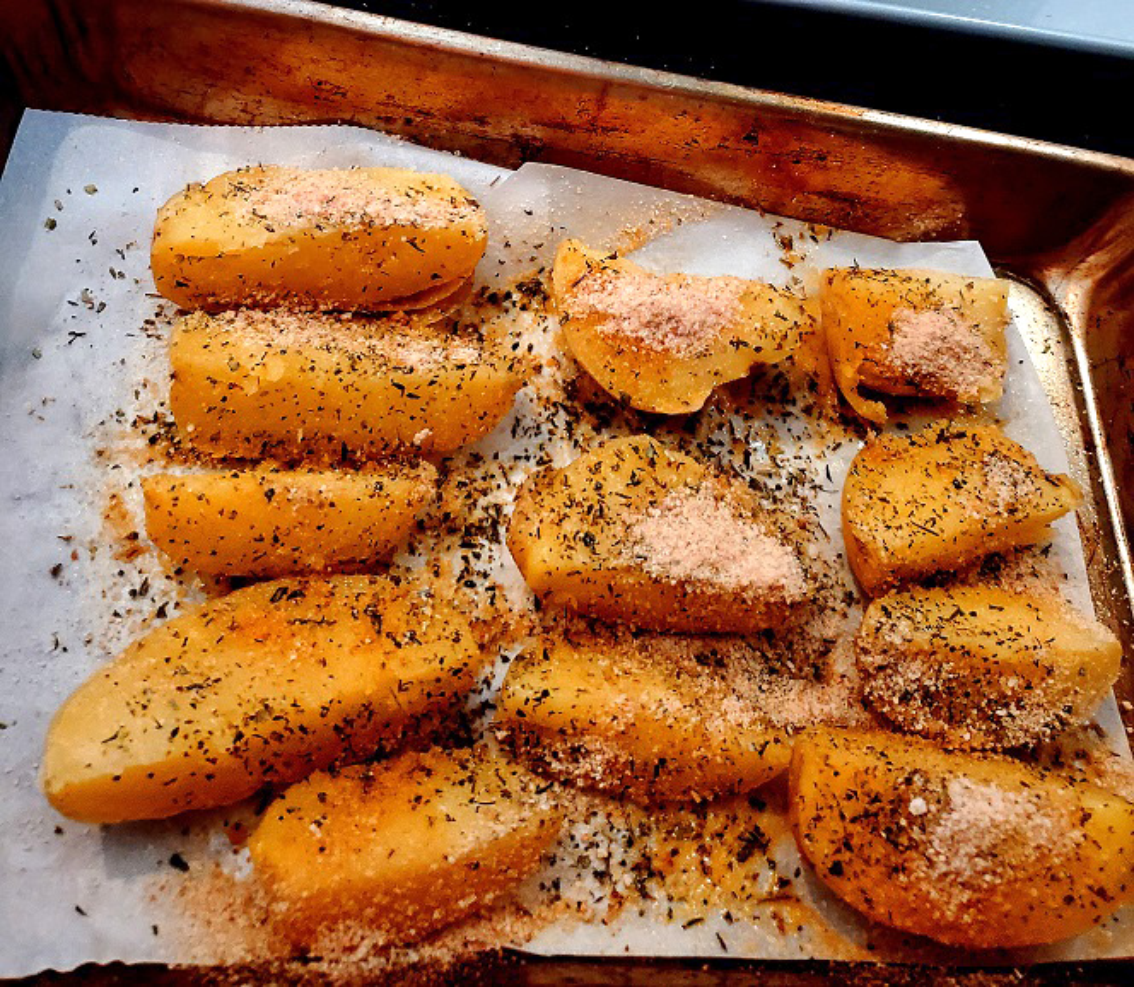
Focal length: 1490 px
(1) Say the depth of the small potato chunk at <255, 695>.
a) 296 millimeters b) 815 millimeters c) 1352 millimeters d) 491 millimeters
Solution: a
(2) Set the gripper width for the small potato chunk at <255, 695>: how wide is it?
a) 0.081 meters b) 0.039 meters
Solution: b
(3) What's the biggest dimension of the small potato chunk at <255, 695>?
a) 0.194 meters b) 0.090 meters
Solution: b
